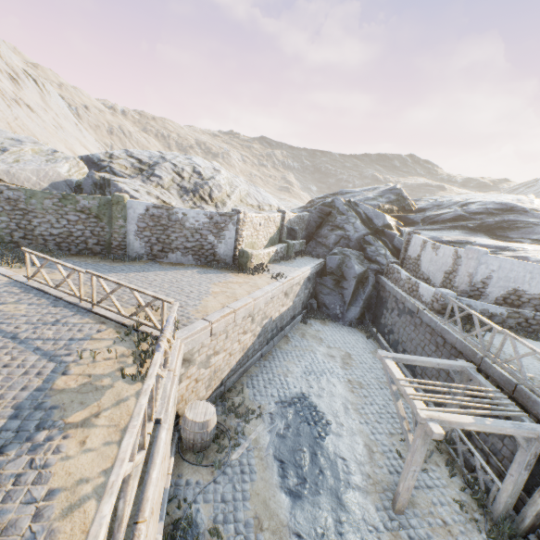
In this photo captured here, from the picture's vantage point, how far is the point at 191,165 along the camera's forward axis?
25.4m

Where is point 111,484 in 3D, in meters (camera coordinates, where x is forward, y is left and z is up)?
(3.07, 1.68, -2.28)

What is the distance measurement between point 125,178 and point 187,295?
13.3 metres

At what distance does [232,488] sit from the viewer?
773 centimetres

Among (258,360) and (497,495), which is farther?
(258,360)

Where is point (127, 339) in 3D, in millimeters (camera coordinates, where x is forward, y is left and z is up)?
(8047, 3892, -1903)

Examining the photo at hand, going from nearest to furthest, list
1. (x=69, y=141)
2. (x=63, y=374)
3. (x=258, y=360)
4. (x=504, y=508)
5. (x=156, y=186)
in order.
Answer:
(x=63, y=374), (x=504, y=508), (x=258, y=360), (x=156, y=186), (x=69, y=141)

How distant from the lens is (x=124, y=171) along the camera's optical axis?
21.6 m

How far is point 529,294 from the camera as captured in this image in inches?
514

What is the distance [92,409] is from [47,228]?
41.8ft

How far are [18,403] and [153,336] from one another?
306 centimetres

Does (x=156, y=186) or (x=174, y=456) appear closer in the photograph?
(x=174, y=456)

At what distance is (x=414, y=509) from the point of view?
308 inches

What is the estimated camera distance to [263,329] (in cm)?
1384

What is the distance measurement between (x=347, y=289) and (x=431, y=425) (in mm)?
13418

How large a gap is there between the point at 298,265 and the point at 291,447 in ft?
39.2

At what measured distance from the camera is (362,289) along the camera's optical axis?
64.8 ft

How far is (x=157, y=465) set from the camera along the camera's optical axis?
15.1ft

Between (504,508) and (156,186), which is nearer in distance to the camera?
(504,508)

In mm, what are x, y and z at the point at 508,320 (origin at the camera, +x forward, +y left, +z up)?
(12988, -10502, -2215)

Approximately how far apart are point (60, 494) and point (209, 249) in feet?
42.5

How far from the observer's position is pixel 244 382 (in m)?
12.2

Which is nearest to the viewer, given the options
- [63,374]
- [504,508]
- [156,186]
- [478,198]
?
[63,374]
